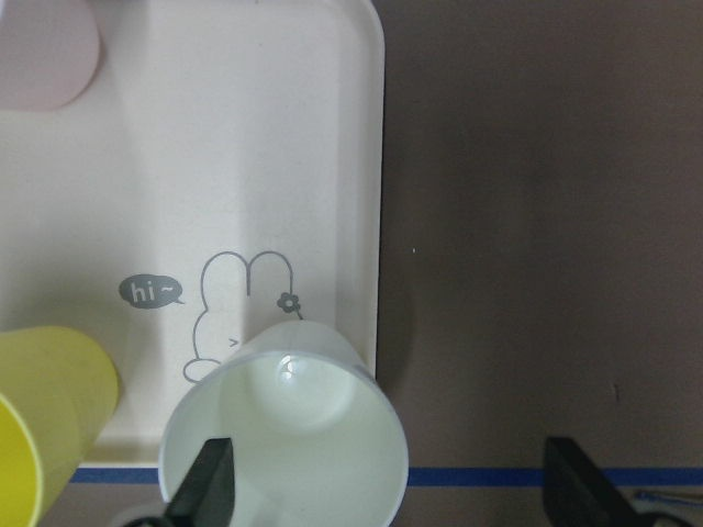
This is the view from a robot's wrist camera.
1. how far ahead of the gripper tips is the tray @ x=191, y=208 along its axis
about 0.077 m
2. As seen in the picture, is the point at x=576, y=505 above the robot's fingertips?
no
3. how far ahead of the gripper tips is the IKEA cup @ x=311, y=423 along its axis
about 0.080 m
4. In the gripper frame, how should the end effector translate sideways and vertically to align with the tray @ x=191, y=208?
left: 0.086 m; up: 0.075 m
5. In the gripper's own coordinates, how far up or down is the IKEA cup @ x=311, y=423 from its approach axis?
down: 0.027 m
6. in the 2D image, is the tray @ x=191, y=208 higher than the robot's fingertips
yes
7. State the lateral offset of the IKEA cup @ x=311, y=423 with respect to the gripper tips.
left: 0.033 m
